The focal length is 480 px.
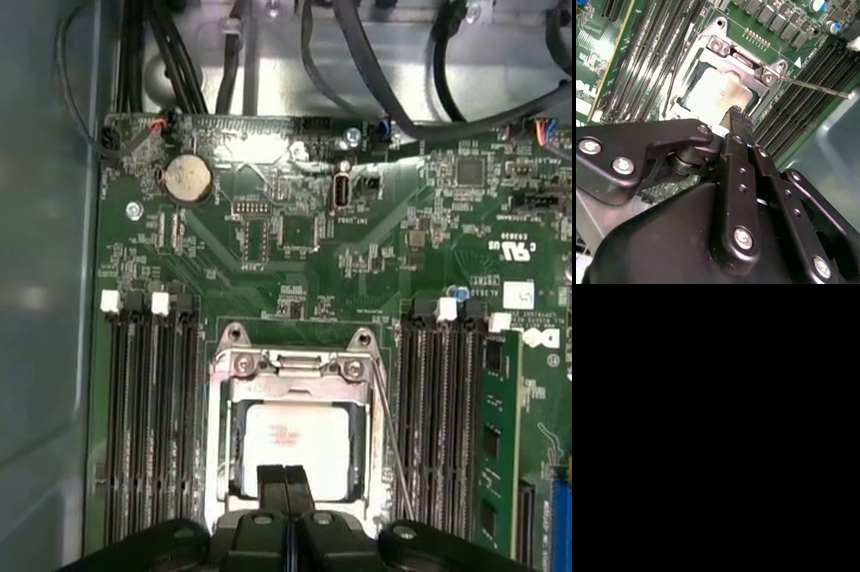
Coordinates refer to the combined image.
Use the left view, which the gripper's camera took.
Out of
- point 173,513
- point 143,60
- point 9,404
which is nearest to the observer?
point 9,404

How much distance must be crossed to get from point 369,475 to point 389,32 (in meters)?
0.20

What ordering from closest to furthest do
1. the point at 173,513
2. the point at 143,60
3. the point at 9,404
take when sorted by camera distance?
the point at 9,404 < the point at 173,513 < the point at 143,60

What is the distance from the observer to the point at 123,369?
0.654 feet

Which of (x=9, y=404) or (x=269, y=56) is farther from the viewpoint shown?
(x=269, y=56)

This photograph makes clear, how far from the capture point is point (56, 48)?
0.16 m

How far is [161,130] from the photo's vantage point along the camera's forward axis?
0.627ft

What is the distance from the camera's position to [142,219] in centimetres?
20.5

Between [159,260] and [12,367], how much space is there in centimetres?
7.9

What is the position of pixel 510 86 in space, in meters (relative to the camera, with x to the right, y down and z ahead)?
(0.104, -0.093, 0.226)

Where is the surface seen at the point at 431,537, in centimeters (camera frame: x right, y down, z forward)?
(3.1, 5.5, 10.3)

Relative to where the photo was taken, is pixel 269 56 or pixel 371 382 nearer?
pixel 371 382

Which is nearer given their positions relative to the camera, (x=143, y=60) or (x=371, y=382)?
(x=371, y=382)

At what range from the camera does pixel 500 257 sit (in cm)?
21.1

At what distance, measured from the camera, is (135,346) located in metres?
0.20

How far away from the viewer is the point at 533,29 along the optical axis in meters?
0.23

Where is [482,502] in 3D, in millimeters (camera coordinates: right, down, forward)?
(80, 89, 197)

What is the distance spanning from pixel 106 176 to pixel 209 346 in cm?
8.8

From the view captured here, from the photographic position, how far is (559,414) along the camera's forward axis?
0.21 metres

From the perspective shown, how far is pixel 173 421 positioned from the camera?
20.1 cm

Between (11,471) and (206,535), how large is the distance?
0.08 meters

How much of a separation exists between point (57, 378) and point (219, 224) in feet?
0.30
